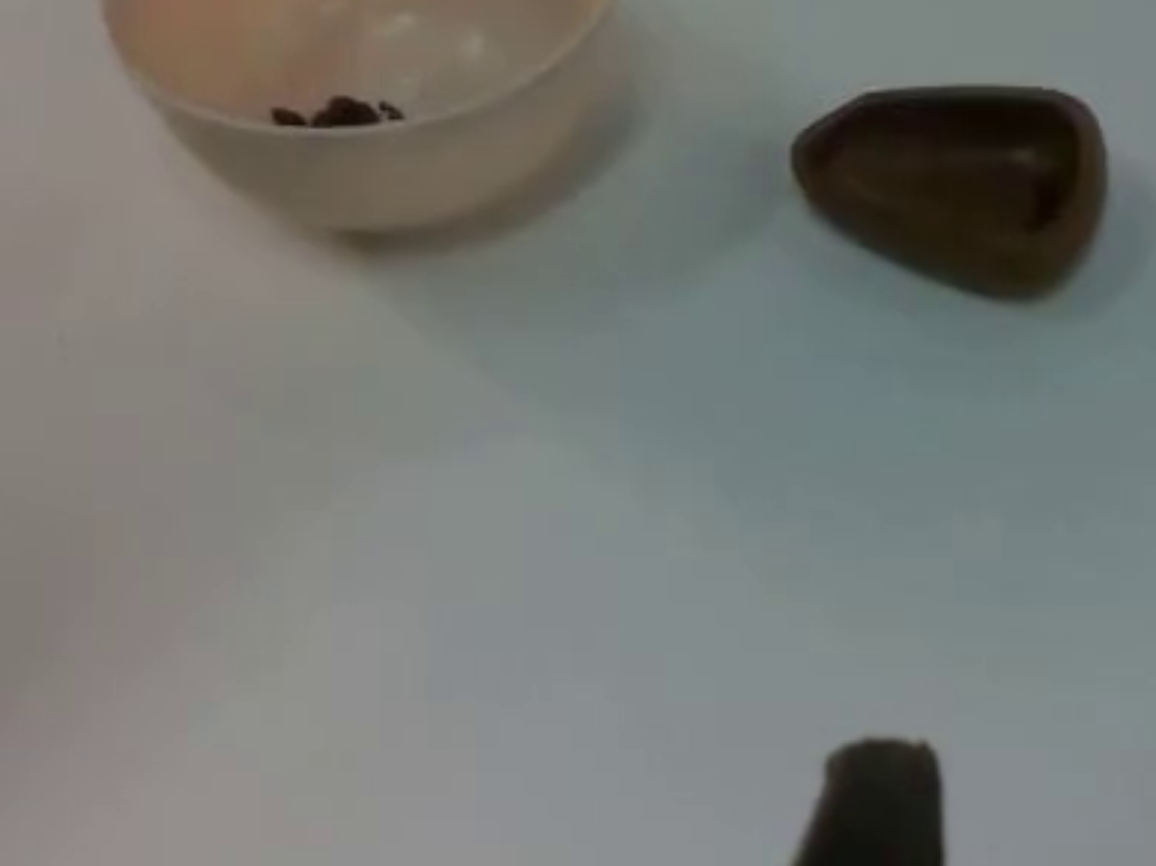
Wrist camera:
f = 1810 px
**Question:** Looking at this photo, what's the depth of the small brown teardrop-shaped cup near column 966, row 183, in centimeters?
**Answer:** 55.6cm

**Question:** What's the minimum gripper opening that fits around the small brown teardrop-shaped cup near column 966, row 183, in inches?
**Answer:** 3.5in

